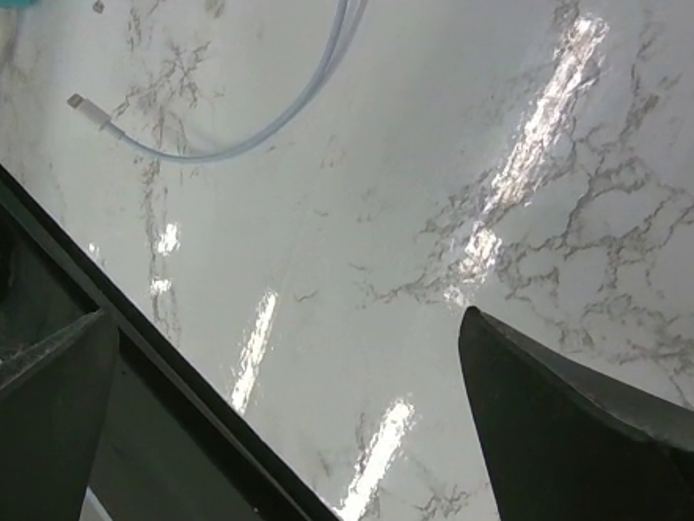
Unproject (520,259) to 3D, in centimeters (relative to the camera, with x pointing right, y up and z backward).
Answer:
(5.2, 0.0, -19.0)

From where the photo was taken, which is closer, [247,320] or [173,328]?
[247,320]

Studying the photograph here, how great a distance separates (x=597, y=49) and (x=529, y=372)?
100mm

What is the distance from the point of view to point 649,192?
0.542ft

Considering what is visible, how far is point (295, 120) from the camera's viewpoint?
23.4 cm

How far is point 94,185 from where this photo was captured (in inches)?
13.23

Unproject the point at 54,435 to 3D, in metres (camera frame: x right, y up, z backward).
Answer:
(-0.054, -0.032, -0.109)

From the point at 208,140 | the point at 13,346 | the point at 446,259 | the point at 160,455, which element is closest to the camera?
the point at 446,259

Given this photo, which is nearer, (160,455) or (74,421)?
(74,421)

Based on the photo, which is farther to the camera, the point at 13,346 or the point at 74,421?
the point at 13,346

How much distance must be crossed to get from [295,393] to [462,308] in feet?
0.30

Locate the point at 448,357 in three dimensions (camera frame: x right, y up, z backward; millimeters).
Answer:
(34, -33, -213)

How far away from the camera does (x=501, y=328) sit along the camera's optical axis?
13.4 centimetres

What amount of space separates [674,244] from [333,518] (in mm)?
177

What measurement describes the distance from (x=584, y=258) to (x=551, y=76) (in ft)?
0.17

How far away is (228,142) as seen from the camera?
0.26 m

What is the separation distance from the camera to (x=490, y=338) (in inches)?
5.13

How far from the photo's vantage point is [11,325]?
0.43 m

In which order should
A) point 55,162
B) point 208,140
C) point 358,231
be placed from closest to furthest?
point 358,231 < point 208,140 < point 55,162

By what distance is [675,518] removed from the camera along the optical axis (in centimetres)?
7.0

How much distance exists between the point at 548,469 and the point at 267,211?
173 millimetres

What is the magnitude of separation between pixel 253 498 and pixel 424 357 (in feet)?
0.44

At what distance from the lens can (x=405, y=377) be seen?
22.5 centimetres
